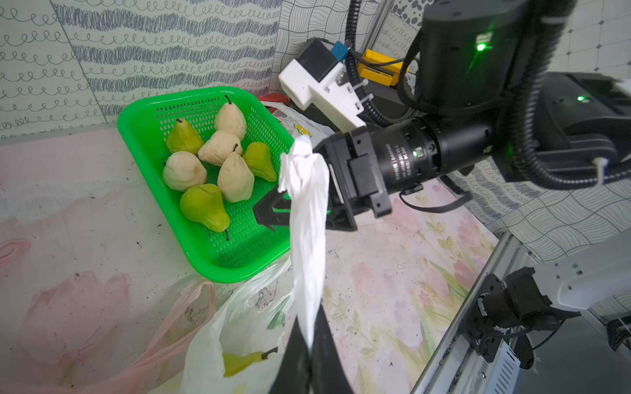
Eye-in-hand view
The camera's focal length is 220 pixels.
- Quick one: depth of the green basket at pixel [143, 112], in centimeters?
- It's 40.8 centimeters away.
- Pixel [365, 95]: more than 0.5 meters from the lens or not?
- No
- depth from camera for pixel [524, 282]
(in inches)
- Roughly 15.3 inches.
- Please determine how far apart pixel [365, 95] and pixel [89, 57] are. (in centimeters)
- 51.8 centimeters or so.
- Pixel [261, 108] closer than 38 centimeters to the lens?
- No
